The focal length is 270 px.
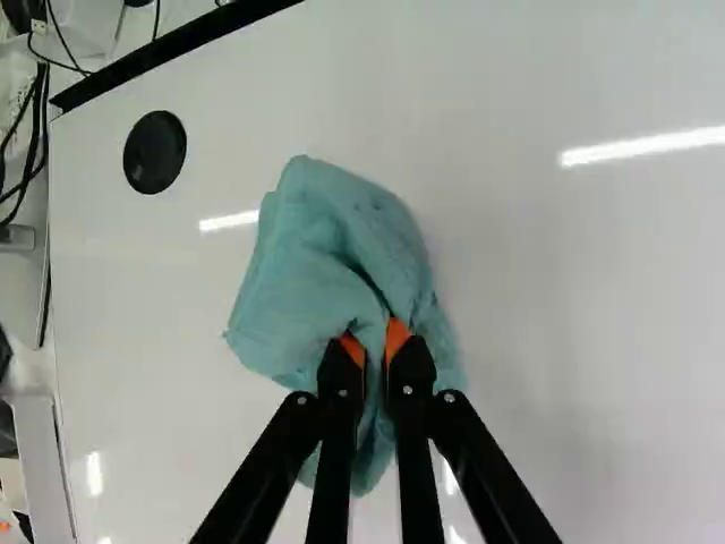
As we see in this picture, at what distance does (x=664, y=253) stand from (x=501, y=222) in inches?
4.05

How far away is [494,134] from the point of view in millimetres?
200

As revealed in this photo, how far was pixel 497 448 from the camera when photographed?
0.331 ft

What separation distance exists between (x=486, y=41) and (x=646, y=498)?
342mm

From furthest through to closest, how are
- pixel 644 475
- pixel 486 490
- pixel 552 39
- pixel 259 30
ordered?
1. pixel 259 30
2. pixel 552 39
3. pixel 644 475
4. pixel 486 490

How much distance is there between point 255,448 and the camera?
0.336 ft

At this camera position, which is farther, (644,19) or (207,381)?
(207,381)

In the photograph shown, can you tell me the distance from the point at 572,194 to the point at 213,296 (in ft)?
1.018

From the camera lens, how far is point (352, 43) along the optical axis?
230 mm

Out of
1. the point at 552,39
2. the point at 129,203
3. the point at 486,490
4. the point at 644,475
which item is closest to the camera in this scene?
the point at 486,490

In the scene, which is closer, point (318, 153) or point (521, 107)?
point (521, 107)

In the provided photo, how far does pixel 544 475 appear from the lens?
18.6cm

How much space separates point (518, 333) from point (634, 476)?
0.386 ft

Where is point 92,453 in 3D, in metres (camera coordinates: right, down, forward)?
(-0.323, 0.198, 0.298)

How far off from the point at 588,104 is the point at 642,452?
23.8 cm

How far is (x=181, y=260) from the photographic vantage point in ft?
0.887

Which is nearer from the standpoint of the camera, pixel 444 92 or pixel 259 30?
pixel 444 92

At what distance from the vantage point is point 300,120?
240mm

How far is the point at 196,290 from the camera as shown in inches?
10.42

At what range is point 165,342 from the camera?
273 mm

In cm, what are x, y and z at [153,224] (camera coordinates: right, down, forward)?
(-23.0, -6.0, 28.1)

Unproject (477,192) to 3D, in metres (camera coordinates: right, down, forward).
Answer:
(0.078, -0.067, 0.202)

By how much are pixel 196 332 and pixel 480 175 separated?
0.291m
